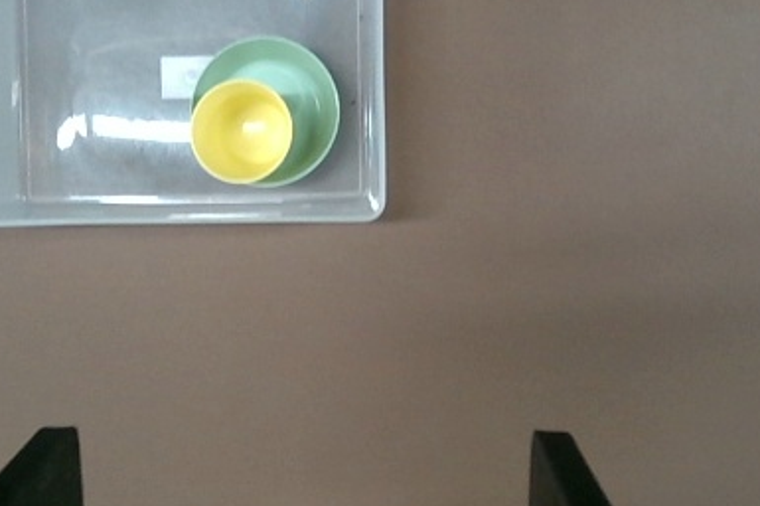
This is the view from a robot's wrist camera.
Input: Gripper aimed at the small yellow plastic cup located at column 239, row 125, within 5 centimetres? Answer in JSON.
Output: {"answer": false}
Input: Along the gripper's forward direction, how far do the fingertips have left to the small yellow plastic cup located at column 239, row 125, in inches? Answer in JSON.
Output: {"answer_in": 16.4}
